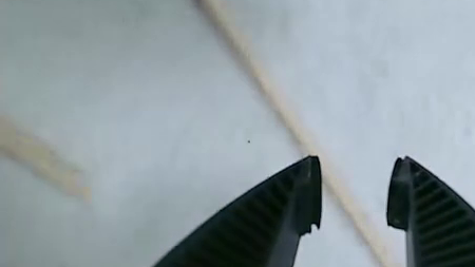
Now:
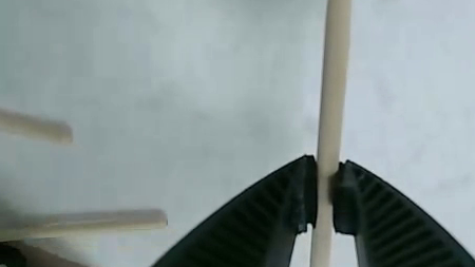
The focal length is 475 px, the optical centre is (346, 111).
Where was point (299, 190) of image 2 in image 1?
on the gripper
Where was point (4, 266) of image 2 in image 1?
out of view
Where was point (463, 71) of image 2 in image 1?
out of view
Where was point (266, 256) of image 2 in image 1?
on the gripper
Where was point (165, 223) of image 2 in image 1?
out of view
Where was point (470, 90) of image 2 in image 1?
out of view
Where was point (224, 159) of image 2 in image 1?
out of view
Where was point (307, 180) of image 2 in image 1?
on the gripper
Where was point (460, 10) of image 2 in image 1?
out of view
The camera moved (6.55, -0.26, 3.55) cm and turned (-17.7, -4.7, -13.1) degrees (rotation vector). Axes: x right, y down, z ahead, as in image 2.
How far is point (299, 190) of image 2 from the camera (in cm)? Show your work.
Same point in image 1: it moves with the camera, so can't triangulate
Depth ≈ 12.1 cm
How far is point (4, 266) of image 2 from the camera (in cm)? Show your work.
Same point in image 1: out of view, so can't triangulate
Depth ≈ 23.4 cm
